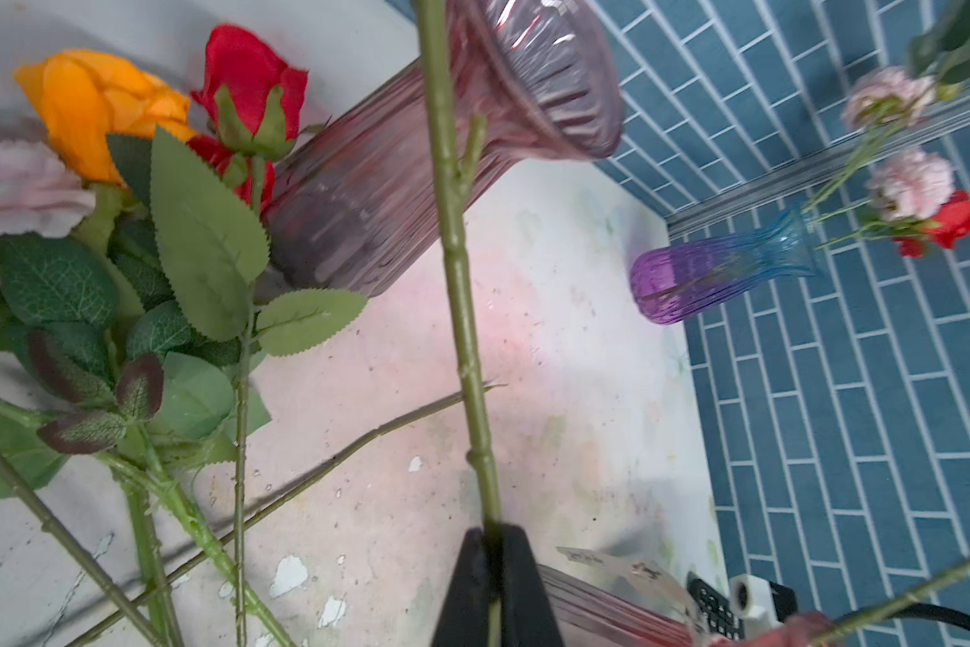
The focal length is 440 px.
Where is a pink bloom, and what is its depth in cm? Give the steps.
Pixel: (913, 179)
Edges: (892, 157), (933, 214)
Apparent size = sqrt((933 - 892)^2 + (214 - 157)^2) = 70 px
Actual size ≈ 7.6 cm
Depth = focal length * actual size / apparent size = 440 * 7.6 / 70 = 47.8 cm
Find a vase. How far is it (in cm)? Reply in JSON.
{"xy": [718, 268], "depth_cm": 57.8}
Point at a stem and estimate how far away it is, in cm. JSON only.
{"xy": [29, 502], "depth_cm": 18.4}
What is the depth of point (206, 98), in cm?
22.9
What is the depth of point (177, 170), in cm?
18.4
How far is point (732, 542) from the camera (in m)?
0.69
